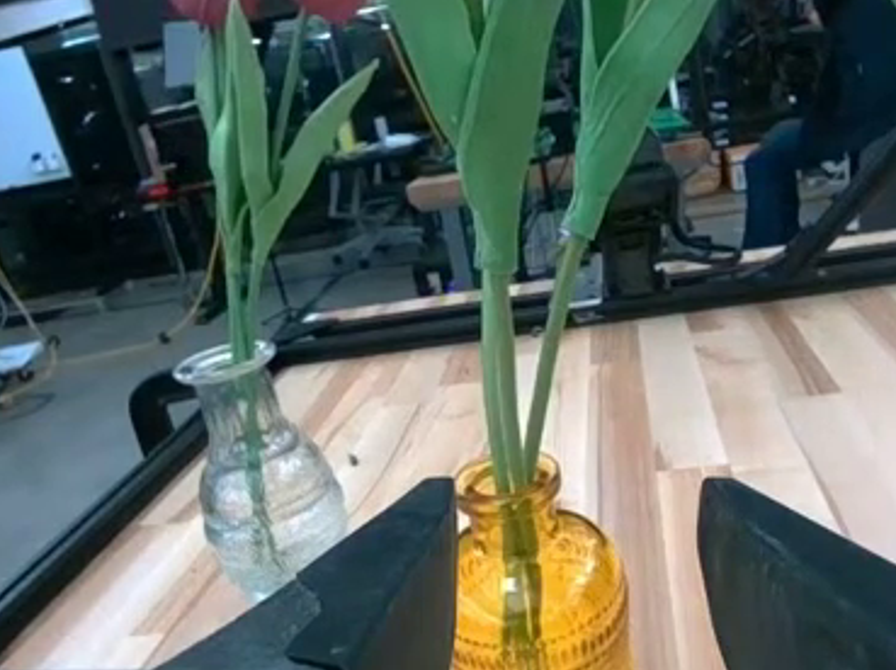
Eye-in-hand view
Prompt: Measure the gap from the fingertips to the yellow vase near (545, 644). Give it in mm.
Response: 135 millimeters

